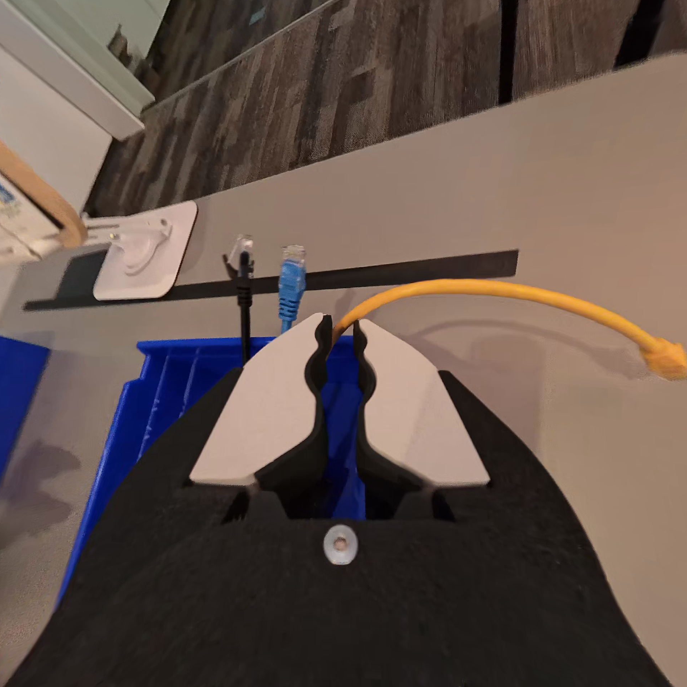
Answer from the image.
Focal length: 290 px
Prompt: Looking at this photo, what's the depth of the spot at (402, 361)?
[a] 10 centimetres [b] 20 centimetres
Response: [a] 10 centimetres

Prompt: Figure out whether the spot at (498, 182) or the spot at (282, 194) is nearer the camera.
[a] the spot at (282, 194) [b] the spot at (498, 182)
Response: [b] the spot at (498, 182)

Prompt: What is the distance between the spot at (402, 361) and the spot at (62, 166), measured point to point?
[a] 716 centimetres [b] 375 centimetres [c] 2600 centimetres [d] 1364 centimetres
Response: [b] 375 centimetres

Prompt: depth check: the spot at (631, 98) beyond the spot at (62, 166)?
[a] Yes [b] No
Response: [b] No

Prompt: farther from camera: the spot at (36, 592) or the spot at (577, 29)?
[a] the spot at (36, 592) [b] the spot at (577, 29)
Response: [b] the spot at (577, 29)

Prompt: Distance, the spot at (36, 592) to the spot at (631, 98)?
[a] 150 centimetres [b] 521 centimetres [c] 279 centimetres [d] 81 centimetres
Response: [d] 81 centimetres

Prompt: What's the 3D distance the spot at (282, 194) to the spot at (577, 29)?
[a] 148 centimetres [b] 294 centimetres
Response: [a] 148 centimetres

